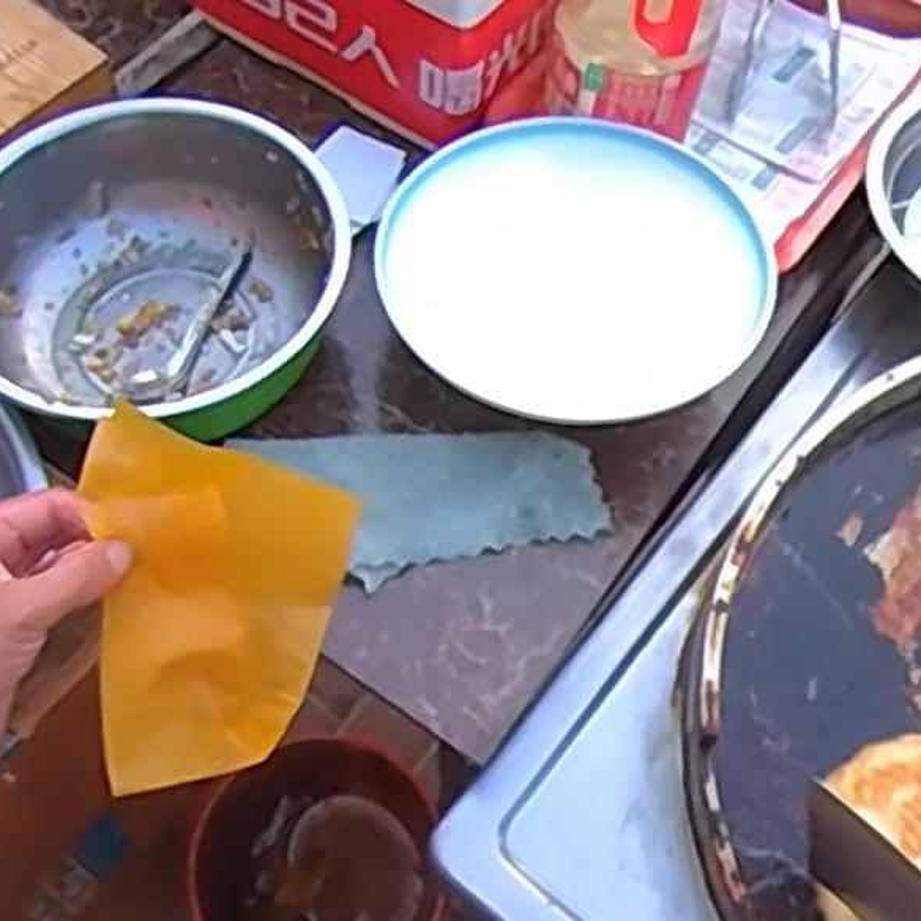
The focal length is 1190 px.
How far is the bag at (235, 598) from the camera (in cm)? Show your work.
Edge pixels: (122, 399), (122, 797)
True size ~ 16.5 cm
Size in pixels = 797 - 399 = 398 px
Depth = focal length * true size / size in pixels = 1190 * 16.5 / 398 = 49.3 cm
